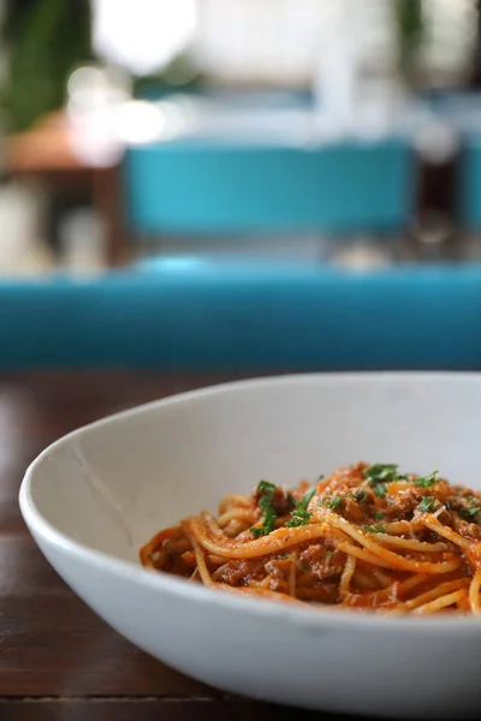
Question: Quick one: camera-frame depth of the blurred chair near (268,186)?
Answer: Approximately 93.9 inches

